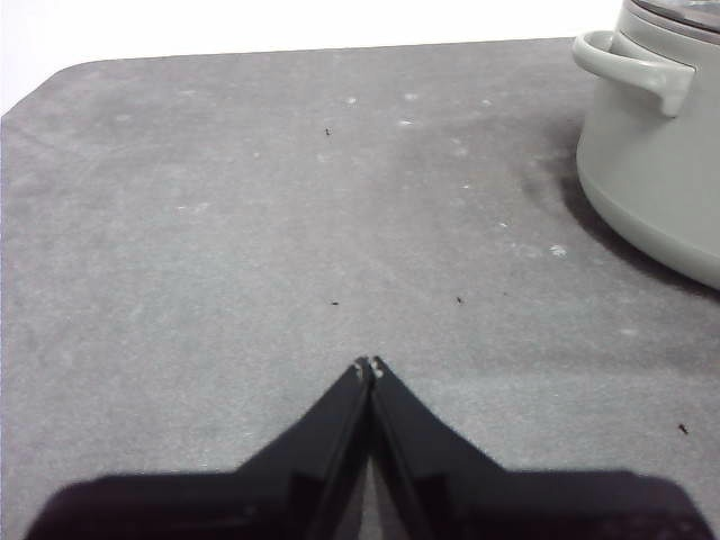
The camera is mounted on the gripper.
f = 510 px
**Question:** Depth order question: does the point at column 437, row 231 come after the point at column 450, row 177 going away from the camera?
**Answer:** No

**Question:** the depth at the pot at column 653, row 169? Report lengths in meters. Just the number.
**Answer:** 0.278

**Question:** How far away from the viewer does the point at column 167, row 57 sit? Report lengths in meters. Just the number.
**Answer:** 0.706

